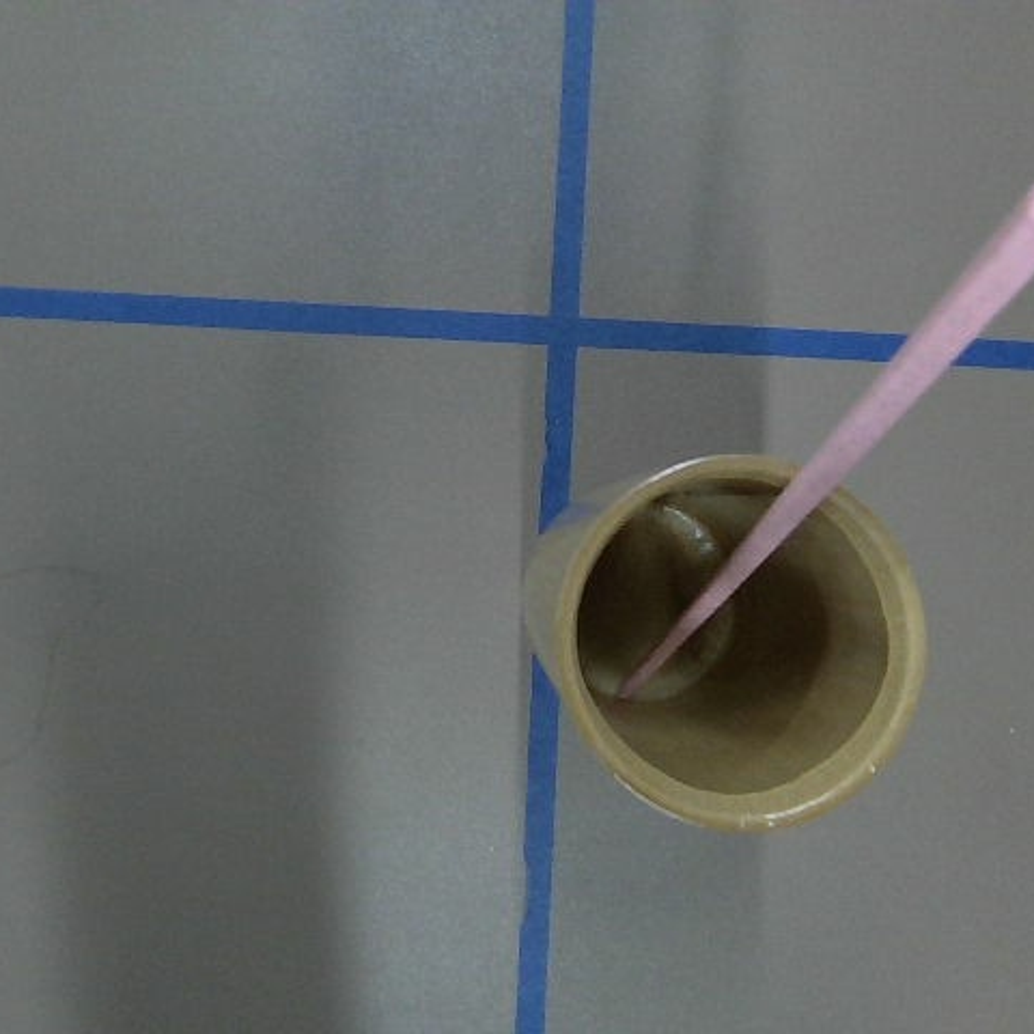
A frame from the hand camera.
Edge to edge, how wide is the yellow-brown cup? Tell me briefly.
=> Side to side, the width of the yellow-brown cup is about 3.2 inches.
